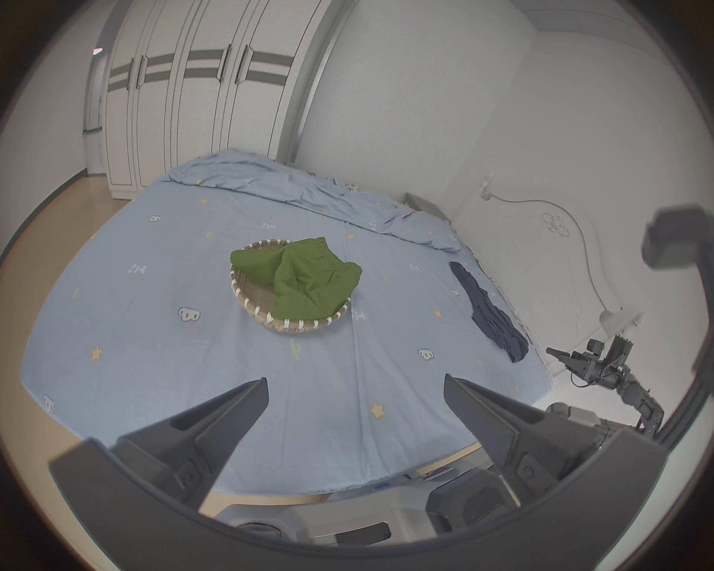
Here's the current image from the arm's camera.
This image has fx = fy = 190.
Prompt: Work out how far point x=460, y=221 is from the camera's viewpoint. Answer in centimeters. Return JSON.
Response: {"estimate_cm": 151.8}

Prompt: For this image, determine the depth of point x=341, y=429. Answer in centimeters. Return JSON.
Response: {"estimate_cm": 31.1}

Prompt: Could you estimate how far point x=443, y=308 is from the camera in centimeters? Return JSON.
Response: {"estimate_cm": 70.4}

